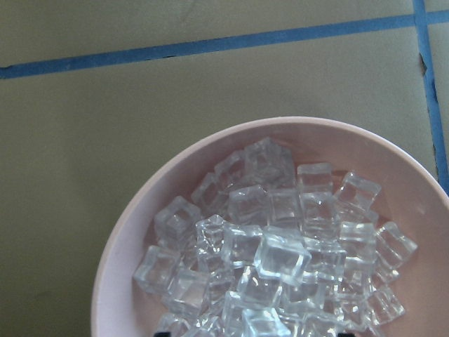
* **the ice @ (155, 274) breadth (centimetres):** 2
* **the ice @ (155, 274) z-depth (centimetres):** 21
